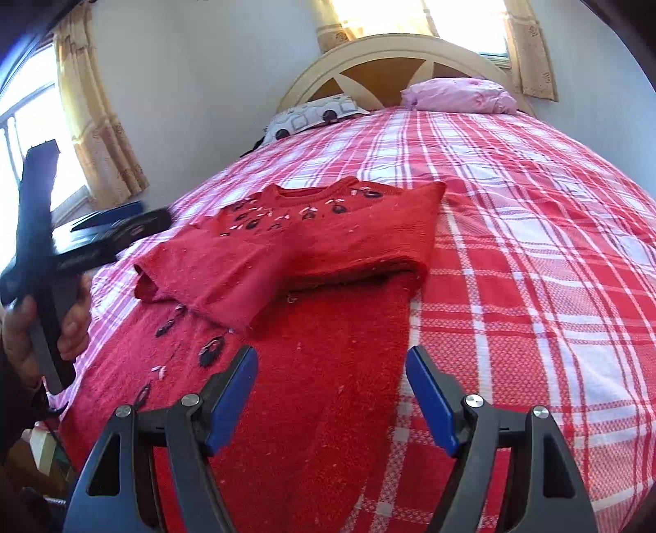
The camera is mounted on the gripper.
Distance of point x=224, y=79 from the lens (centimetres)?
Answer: About 147.6 cm.
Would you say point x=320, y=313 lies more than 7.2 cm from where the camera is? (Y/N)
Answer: Y.
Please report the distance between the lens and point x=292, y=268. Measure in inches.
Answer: About 8.2 in.
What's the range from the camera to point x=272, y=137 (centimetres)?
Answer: About 120.5 cm.
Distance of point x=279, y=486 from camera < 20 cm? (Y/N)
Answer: Y.
